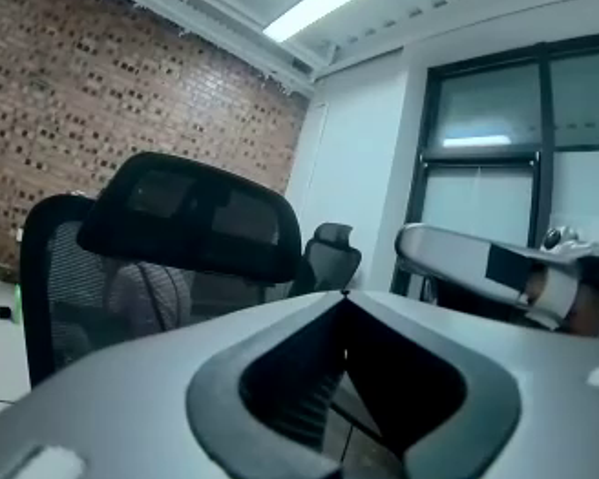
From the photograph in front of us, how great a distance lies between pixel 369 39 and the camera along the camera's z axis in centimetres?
203.9

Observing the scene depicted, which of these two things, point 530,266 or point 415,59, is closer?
point 530,266

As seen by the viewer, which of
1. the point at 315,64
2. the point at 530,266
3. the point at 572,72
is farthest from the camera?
the point at 315,64

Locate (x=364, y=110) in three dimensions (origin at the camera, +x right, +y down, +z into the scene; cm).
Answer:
(54.2, -109.7, 214.3)

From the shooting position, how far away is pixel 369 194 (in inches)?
78.40

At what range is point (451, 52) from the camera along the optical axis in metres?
1.62

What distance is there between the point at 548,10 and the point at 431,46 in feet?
3.05

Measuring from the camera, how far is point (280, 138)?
280.6 centimetres

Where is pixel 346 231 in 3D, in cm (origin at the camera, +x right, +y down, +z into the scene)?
(32.7, -5.3, 196.9)

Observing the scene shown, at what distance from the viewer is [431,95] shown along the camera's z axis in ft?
6.36

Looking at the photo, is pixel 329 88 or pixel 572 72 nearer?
pixel 572 72

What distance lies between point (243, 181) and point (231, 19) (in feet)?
8.46

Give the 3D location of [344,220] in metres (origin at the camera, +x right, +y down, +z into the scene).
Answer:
(0.349, -0.145, 2.177)

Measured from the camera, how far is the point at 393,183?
1881mm

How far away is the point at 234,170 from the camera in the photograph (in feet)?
8.59

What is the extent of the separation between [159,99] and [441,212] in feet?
8.10

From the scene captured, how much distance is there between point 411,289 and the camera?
2.05 m

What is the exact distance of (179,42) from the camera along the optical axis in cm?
201.4

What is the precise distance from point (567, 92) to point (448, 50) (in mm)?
976

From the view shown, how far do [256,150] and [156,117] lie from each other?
0.99 m

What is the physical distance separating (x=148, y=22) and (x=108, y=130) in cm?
99.4

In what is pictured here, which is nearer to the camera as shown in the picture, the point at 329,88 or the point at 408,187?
the point at 408,187

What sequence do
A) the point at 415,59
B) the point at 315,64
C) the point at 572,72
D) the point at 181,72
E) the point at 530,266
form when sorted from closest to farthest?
1. the point at 530,266
2. the point at 572,72
3. the point at 415,59
4. the point at 181,72
5. the point at 315,64
